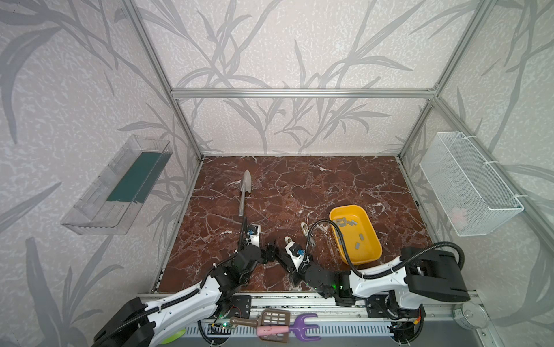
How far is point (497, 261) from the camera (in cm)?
71.2
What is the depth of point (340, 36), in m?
0.812
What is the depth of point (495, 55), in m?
0.712
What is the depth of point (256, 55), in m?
0.861
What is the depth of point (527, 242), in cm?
62.3
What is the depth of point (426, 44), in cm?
83.7
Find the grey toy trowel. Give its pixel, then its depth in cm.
(246, 187), 107.2 cm
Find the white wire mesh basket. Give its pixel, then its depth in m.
(485, 205), 0.606 m
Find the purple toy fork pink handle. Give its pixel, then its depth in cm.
(299, 328), 69.1 cm
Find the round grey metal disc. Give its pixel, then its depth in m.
(468, 314), 0.692 m
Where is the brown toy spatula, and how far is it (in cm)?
(267, 317), 73.9 cm
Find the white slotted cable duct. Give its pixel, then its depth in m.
(383, 329), 0.719 m
